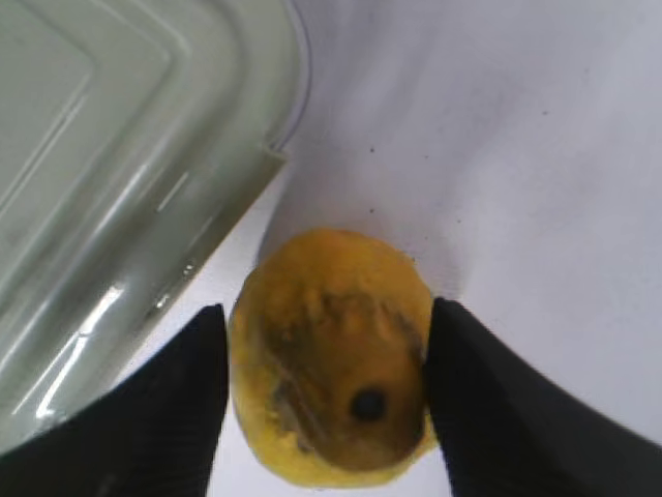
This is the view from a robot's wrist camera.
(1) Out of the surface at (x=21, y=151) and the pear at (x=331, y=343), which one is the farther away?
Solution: The surface at (x=21, y=151).
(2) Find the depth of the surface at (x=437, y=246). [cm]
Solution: ~17.4 centimetres.
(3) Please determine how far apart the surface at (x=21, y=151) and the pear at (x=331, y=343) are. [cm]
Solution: ~12.5 centimetres.
